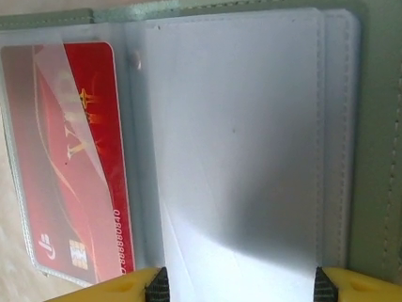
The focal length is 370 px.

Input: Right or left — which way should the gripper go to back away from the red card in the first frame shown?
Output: right
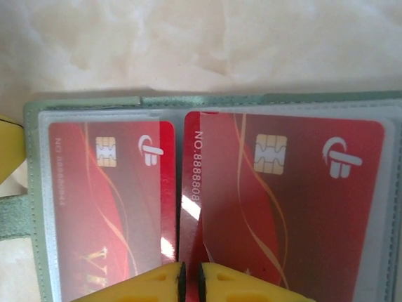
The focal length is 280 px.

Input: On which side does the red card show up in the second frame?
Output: left
